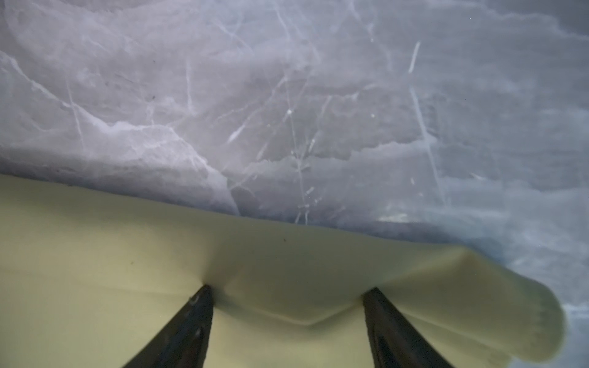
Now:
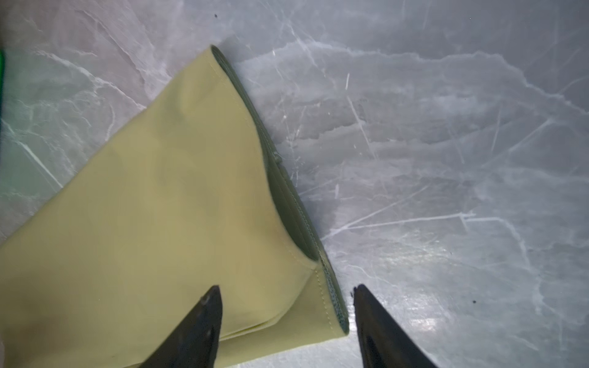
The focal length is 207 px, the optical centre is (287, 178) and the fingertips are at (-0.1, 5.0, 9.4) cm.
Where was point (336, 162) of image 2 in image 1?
[376, 204]
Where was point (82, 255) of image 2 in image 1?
out of view
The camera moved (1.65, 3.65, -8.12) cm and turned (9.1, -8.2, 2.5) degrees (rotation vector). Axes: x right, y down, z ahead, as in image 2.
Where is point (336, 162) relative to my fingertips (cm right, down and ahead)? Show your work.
Same point in image 1: (376, 204)
Lens distortion: small
Without the rotation = (376, 204) rotated by (-9.1, 8.2, -2.5) degrees = (420, 237)
Disparity in x = 420 - 336 = 84 px
Pixels from centre = 420 - 287 = 133 px
Depth = (focal length * move right - pixels from centre * move ahead) / disparity = (207 * 1.65 - 133 * (-8.12)) / 84 = (341.55 - (-1079.96)) / 84 = 1421.51 / 84 = 16.9 cm
Right of the camera = (x - centre x) * depth / focal length = (336 - 287) * 16.9 / 207 = 4.0 cm
Down from the camera = (y - centre y) * depth / focal length = (162 - 178) * 16.9 / 207 = -1.3 cm
From the fingertips = (right, down, depth) - fingertips = (4.0, -1.3, 16.9) - (-0.1, 5.0, 9.4) = (4.1, -6.3, 7.5) cm
If I closed now, would that point be between the fingertips? no
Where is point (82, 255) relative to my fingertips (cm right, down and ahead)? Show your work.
Same point in image 1: out of view, so can't triangulate
Estimated depth: about 22.5 cm
Right of the camera: about -22.3 cm
Down from the camera: about 7.9 cm
From the fingertips = (right, down, depth) - fingertips = (-22.3, 7.9, 22.5) - (-0.1, 5.0, 9.4) = (-22.2, 2.9, 13.1) cm
If I closed now, would that point be between the fingertips? no
